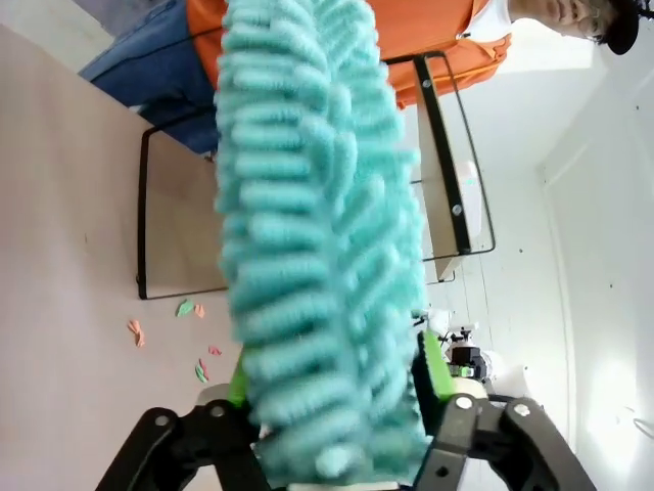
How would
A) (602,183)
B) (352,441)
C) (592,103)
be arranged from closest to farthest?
(352,441), (592,103), (602,183)

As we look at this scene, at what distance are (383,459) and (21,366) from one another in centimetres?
28.1

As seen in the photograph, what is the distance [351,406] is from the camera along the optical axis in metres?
0.095

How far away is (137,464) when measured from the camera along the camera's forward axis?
0.073 metres

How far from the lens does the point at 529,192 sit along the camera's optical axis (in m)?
3.523

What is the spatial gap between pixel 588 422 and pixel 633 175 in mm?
2411

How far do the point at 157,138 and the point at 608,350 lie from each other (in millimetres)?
3329

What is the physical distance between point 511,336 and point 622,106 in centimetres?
250.5

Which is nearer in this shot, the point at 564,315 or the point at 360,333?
the point at 360,333

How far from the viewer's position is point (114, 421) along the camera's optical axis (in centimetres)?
29.1

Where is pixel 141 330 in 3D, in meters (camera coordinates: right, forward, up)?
(-0.202, 0.362, -0.087)

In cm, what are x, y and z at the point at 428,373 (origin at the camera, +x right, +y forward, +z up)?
(3.1, 10.7, -3.8)

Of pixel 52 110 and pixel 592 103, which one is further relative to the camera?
pixel 592 103

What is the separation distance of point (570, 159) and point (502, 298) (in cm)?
156.8

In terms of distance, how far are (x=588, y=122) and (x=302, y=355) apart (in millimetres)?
3051

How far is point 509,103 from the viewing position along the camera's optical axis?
2.248 m

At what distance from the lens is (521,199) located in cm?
354.5

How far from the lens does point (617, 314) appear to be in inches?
86.53

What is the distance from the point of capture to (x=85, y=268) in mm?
297

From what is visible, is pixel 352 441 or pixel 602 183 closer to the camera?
pixel 352 441

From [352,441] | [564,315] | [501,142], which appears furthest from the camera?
[564,315]

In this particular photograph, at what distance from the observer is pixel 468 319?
140.86 inches

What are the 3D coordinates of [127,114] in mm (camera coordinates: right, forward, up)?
(-237, 374, 162)
